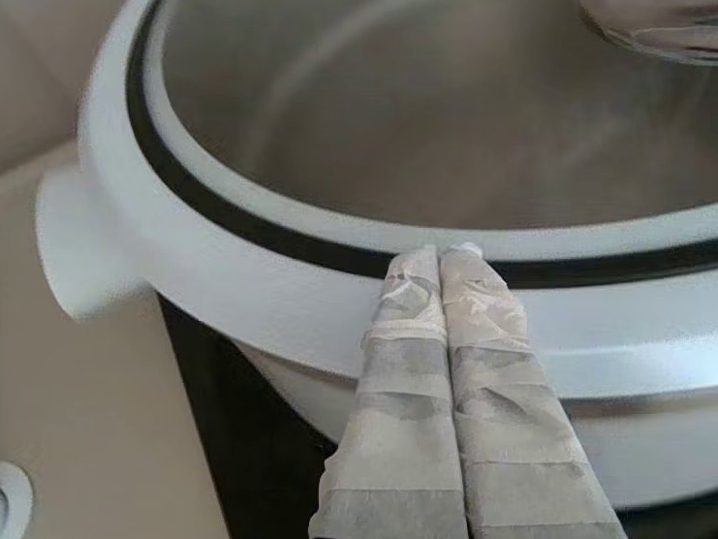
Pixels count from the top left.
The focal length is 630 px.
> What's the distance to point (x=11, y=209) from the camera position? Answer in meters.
0.395
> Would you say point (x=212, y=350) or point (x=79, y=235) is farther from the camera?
point (x=212, y=350)
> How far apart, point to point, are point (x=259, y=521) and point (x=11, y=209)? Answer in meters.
0.261
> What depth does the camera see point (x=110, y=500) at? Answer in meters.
0.279
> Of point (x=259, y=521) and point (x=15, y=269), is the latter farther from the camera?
Yes.
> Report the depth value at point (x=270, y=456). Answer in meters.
0.270
